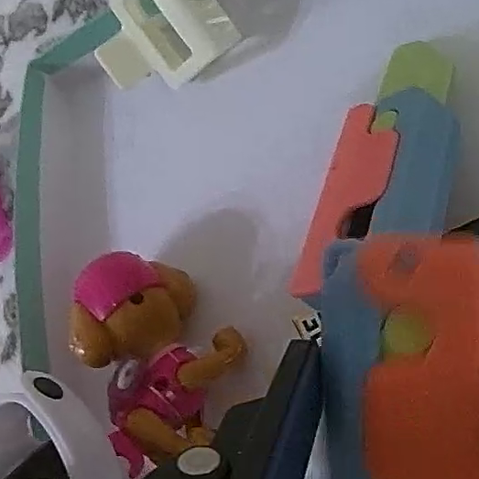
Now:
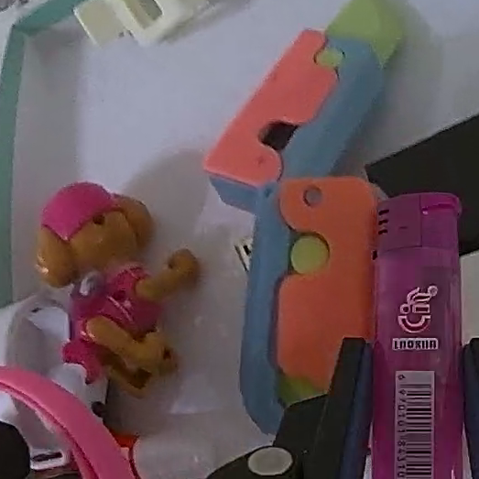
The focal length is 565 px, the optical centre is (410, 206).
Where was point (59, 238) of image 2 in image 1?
[95, 318]
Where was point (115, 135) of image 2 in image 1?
[149, 186]
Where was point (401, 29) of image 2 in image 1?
[457, 68]
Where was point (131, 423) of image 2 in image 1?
out of view
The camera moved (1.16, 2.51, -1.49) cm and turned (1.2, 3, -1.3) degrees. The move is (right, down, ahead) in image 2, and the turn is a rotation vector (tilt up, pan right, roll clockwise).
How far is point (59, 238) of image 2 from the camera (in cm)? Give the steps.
In image 1: (95, 318)
Lens distortion: too large to triangulate
Estimated depth ≈ 16.6 cm
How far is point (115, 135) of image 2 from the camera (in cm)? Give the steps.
In image 1: (149, 186)
Lens distortion: too large to triangulate
Estimated depth ≈ 22.4 cm
